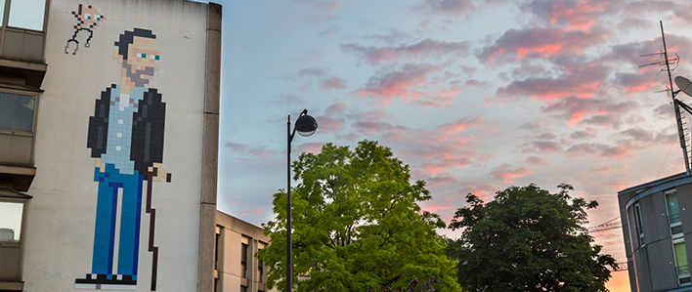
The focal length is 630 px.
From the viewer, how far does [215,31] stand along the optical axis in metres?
26.2

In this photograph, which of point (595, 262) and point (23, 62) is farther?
point (595, 262)

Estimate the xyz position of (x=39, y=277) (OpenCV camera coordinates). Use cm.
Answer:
(-1032, 444, 2138)

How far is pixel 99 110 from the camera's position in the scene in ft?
77.4

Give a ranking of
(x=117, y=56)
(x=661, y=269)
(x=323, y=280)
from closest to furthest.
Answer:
(x=117, y=56) → (x=323, y=280) → (x=661, y=269)

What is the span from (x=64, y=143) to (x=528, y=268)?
35.7 m

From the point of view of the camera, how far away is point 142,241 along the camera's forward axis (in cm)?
2278

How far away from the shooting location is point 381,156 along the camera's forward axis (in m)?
36.3

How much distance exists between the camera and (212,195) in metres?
24.3

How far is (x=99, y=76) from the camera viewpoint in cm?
2397

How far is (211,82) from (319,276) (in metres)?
11.0

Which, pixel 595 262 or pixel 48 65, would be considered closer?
pixel 48 65

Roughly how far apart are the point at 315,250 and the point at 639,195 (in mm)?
29571

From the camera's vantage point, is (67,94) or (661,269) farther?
(661,269)

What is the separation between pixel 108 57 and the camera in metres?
24.3

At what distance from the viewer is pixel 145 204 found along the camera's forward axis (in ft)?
76.1

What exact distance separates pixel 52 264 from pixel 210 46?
1026cm

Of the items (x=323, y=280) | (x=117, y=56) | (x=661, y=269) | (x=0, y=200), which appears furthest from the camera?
(x=661, y=269)

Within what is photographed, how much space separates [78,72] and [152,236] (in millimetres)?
6816

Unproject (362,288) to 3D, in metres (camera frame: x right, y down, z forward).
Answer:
(0.76, 6.72, 29.90)

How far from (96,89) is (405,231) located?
1641 cm

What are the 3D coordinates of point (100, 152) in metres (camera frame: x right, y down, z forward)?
(-8.97, 0.25, 23.16)

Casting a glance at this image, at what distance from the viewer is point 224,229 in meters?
44.8
